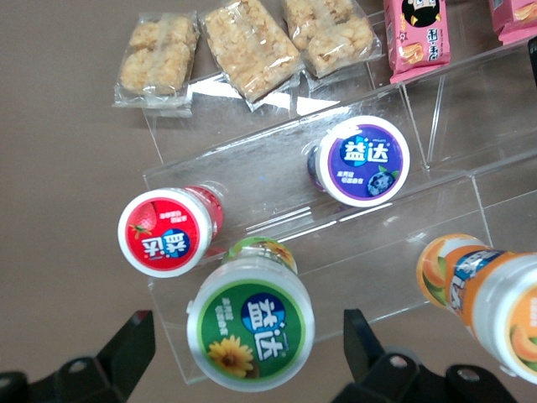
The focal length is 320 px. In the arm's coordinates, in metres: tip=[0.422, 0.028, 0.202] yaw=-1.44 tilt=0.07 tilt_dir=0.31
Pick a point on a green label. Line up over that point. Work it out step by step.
Green label: at (250, 327)
Going straight down, the gripper lands at: (251, 313)
Gap right in the picture ≈ 0.002 m
Gap up in the picture ≈ 0.004 m
Picture right, in the arm's axes = (cos(yaw), sin(yaw)) = (cos(-1.44), sin(-1.44)) = (0.130, -0.991)
Picture up, in the arm's axes = (-sin(yaw), cos(yaw)) = (0.991, 0.130)
Move = gap right × picture right + gap up × picture up = 0.002 × (0.130, -0.991) + 0.004 × (0.991, 0.130) = (0.004, -0.001) m
Target = tip + move = (0.422, 0.028) + (0.004, -0.001) = (0.426, 0.027) m
Distance to move = √(0.004² + (-0.001)²) = 0.004 m
Lined up before the move (within 0.02 m)? 0.004 < 0.02, so yes
